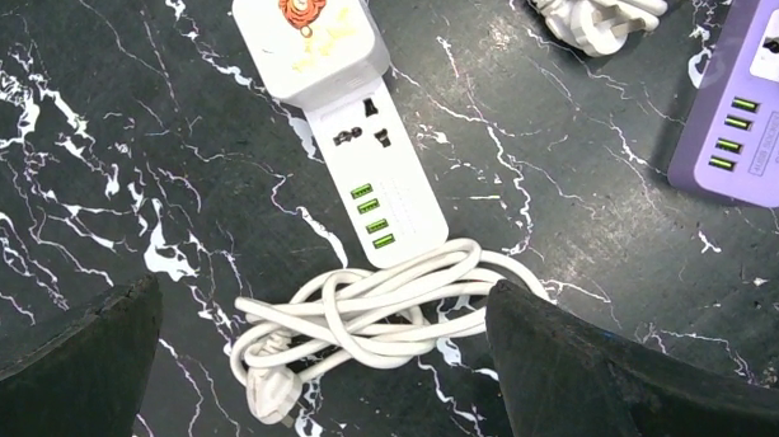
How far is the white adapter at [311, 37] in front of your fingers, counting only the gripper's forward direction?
~5.7 inches
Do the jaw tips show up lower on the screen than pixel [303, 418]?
No
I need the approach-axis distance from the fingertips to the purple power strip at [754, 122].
~5.3 inches
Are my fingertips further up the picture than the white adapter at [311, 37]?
No
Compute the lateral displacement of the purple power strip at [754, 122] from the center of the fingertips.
Right 8.6 inches
